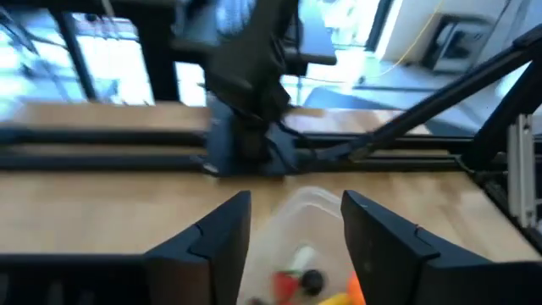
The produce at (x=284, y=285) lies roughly 17.6 cm from the fingertips.
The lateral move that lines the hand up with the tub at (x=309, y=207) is 2.6 cm right.
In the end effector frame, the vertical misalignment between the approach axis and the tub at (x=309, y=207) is 9.0 cm down.
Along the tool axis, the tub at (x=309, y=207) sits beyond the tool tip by 14.7 cm.
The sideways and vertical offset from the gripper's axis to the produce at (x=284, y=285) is 0.1 cm left and 14.5 cm down.
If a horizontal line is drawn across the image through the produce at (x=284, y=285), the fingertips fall above it.
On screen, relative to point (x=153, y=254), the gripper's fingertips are higher.
